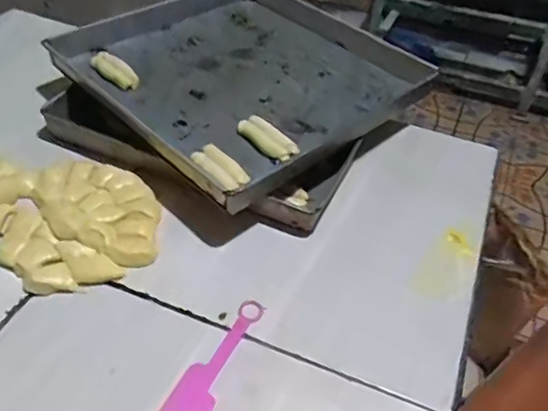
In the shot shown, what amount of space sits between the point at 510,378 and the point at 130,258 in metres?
0.447

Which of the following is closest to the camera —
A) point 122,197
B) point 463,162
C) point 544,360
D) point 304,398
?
point 544,360

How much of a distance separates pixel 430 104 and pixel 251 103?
1.989 metres

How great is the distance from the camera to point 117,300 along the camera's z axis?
0.633m

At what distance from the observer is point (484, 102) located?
270.9 cm

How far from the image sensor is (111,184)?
2.455 ft

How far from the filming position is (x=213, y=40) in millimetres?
1065

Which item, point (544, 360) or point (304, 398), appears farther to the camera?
point (304, 398)

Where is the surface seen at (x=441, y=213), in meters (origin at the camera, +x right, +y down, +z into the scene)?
(0.279, 0.013, 0.901)

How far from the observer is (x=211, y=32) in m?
1.064

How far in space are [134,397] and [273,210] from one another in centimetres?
28.8

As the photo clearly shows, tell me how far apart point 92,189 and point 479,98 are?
7.839 feet

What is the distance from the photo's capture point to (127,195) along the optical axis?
2.390ft

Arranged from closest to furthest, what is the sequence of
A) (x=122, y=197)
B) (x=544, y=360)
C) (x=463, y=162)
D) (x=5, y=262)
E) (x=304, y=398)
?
(x=544, y=360) → (x=304, y=398) → (x=5, y=262) → (x=122, y=197) → (x=463, y=162)

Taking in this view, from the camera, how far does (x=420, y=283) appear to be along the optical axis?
748mm

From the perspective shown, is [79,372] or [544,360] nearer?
[544,360]

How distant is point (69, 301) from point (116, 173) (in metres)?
0.209

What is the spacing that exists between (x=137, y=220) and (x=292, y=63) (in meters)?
0.491

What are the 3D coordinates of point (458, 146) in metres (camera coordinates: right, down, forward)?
(0.305, -0.098, 0.894)

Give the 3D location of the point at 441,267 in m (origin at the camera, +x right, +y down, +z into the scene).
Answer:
(0.229, 0.085, 0.736)

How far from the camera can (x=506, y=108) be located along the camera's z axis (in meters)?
2.674

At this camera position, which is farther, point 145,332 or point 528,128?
point 528,128

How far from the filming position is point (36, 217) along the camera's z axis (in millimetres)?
697
